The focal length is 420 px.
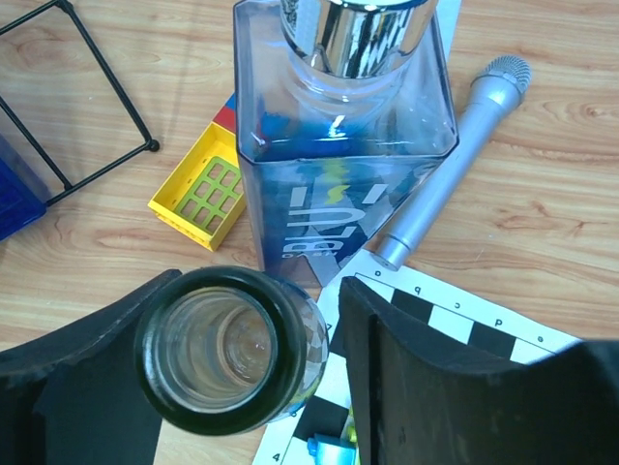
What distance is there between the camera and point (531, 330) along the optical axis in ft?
1.24

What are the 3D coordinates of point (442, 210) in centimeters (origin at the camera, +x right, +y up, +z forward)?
(12.4, 2.0, 40.0)

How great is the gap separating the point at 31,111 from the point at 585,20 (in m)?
0.59

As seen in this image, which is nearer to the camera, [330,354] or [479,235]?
[330,354]

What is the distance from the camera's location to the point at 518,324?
1.240 feet

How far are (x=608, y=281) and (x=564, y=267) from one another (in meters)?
0.04

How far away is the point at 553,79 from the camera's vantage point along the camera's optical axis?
1.469 feet

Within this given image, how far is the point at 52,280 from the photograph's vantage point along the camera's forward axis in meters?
0.35

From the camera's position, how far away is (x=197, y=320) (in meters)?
0.08

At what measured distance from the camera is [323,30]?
86mm

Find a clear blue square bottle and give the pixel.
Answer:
(344,126)

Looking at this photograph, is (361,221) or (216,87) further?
(216,87)

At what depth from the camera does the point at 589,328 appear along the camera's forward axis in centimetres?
38.4

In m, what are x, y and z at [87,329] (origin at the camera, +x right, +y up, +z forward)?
(-0.048, -0.021, 0.087)

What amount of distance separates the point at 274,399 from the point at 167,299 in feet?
0.09

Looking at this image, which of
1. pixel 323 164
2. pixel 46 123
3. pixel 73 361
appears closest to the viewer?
pixel 73 361

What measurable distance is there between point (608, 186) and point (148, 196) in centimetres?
44.2

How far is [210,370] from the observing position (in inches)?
3.14
